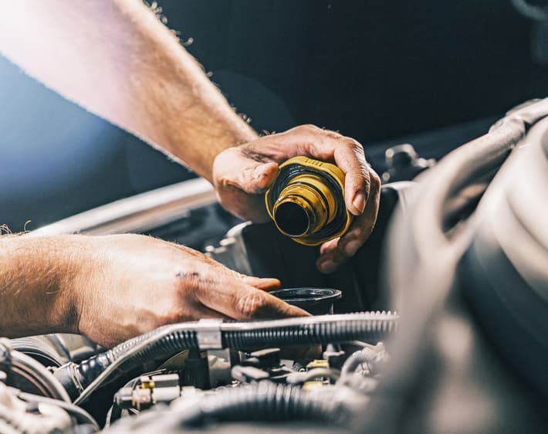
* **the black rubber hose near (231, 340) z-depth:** 723mm
